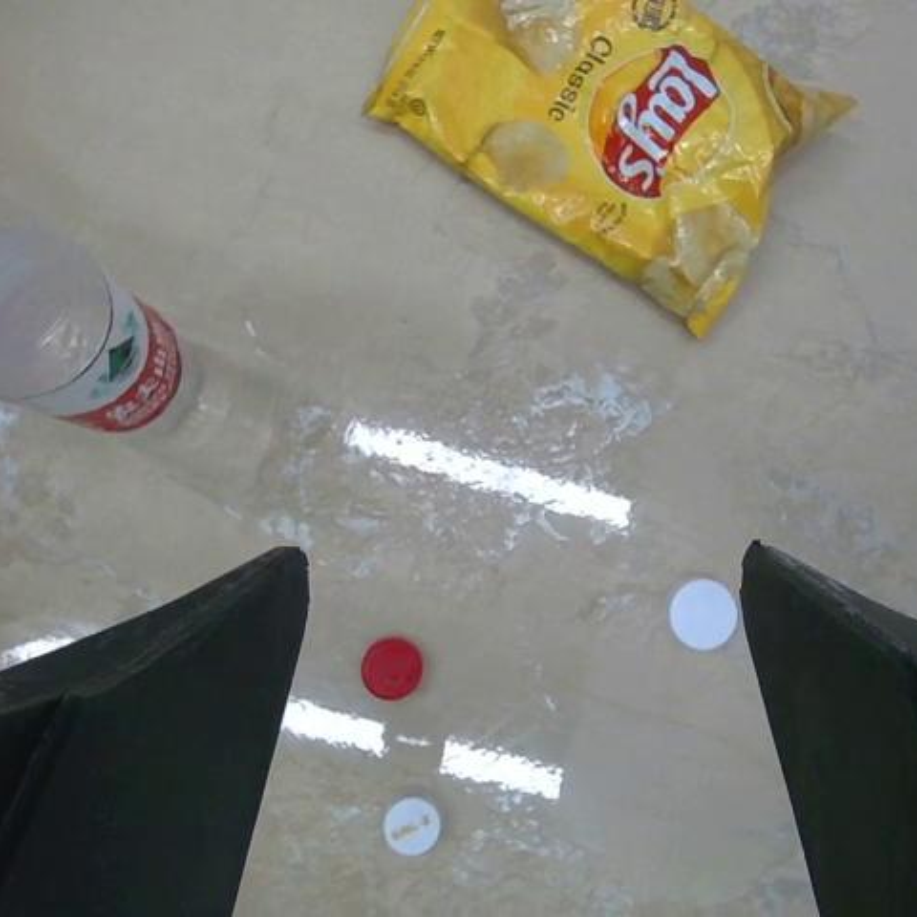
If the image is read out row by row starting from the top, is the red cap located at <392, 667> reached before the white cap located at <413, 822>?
Yes
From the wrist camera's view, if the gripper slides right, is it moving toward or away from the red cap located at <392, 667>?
Away from
